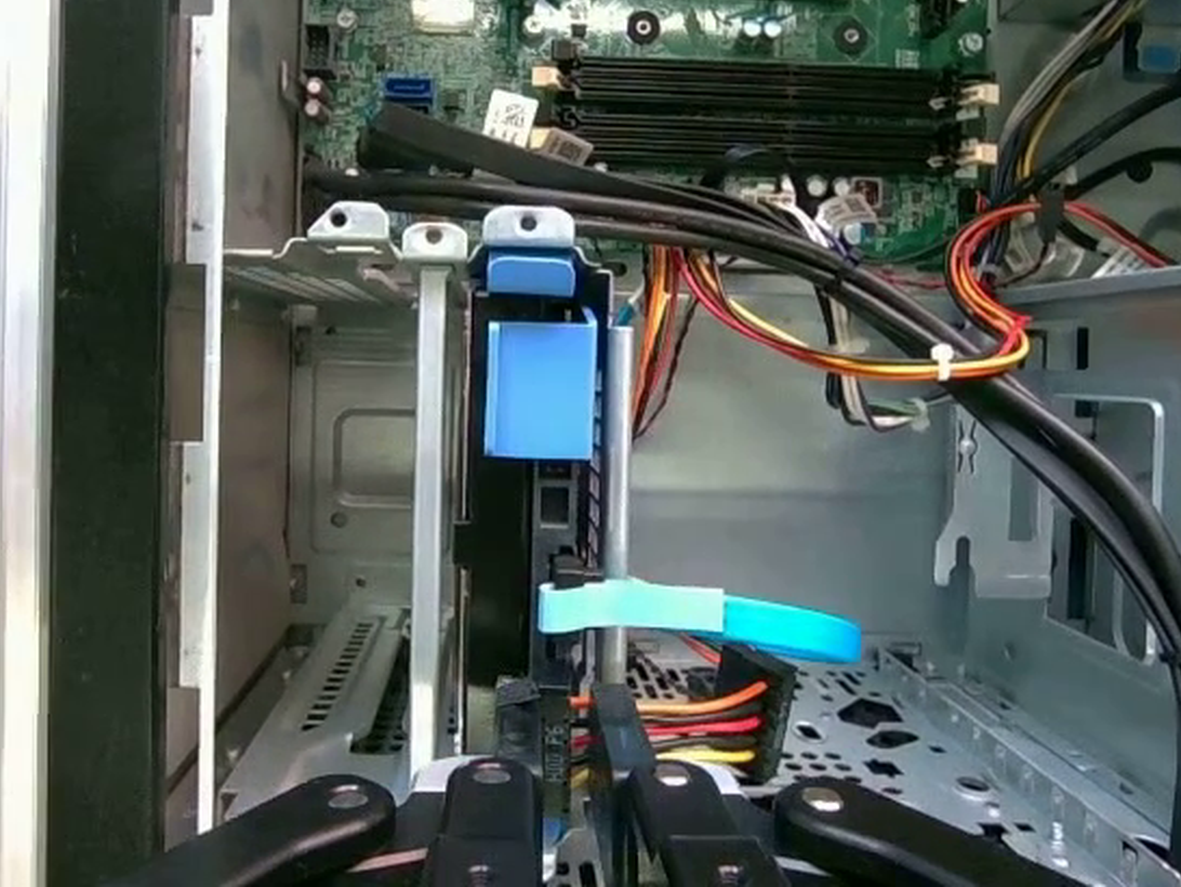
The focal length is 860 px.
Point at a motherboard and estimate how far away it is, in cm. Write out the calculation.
Position in the image: (691, 9)
Opposite edges: (303, 55), (985, 55)
Apparent span = 985 − 303 = 682 px
Physical span ≈ 24.2 cm
Distance = focal length × physical span / apparent span = 860 × 24.2 / 682 = 30.5 cm
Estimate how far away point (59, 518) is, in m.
0.14
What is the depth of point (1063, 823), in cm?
20.4
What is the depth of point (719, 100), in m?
0.30
